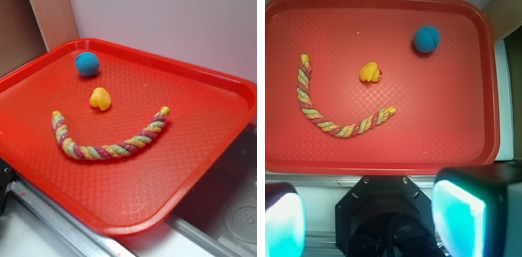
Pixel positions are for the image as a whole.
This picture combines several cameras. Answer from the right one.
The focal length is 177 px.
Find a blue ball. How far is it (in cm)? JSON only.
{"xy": [426, 39], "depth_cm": 27.2}
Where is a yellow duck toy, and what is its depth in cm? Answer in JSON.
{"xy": [370, 72], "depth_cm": 27.4}
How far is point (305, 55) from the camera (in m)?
0.277
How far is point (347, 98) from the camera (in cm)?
28.6
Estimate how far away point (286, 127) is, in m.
0.281
